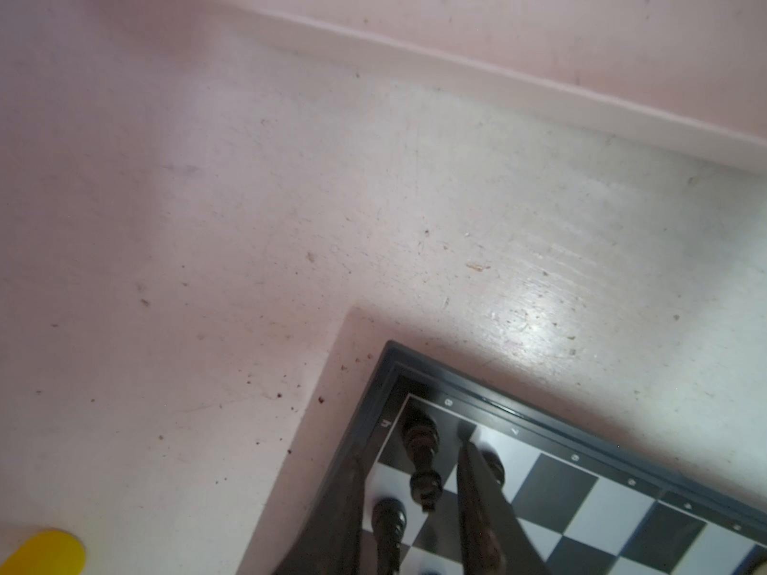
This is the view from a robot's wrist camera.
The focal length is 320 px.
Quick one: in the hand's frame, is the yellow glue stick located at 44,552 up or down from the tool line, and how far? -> down by 2.4 in
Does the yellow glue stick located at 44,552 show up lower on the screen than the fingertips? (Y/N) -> Y
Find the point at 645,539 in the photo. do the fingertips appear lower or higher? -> higher
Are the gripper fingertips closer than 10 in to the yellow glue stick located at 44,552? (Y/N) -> Y
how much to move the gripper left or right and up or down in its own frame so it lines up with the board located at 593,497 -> right by 2.9 in; down by 1.5 in
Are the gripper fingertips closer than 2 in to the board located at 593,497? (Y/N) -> N
